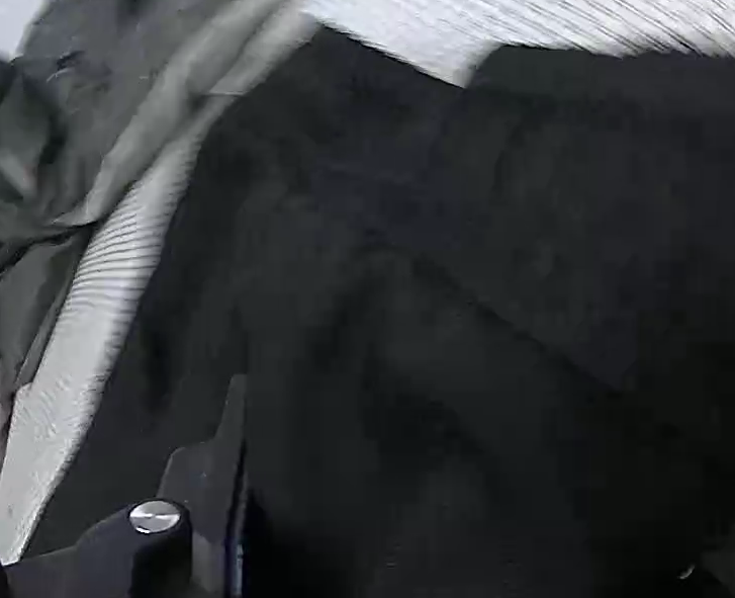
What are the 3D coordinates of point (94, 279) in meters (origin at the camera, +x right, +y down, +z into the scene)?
(-0.268, -0.015, 0.572)

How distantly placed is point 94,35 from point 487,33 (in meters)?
0.61

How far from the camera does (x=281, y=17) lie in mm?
405

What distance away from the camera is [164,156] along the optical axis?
52.5 centimetres

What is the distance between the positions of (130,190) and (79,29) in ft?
0.92

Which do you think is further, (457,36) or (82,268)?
(82,268)

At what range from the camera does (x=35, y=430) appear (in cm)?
56.9

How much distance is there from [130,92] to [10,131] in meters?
0.20

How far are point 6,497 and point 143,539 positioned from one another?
2.196ft

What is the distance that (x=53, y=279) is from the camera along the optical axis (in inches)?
24.80

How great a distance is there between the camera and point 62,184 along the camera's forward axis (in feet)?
1.99

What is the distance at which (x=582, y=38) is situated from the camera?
0.18 metres

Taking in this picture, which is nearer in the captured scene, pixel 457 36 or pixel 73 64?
pixel 457 36

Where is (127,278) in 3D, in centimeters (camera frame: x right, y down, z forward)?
(-19.9, -1.5, 49.3)

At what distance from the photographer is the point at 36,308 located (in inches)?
25.08

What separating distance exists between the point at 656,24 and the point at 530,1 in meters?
0.06

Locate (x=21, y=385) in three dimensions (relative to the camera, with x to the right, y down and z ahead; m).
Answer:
(-0.411, 0.112, 0.662)

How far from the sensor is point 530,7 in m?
0.20

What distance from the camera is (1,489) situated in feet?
2.05

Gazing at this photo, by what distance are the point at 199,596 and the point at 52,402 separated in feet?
1.85
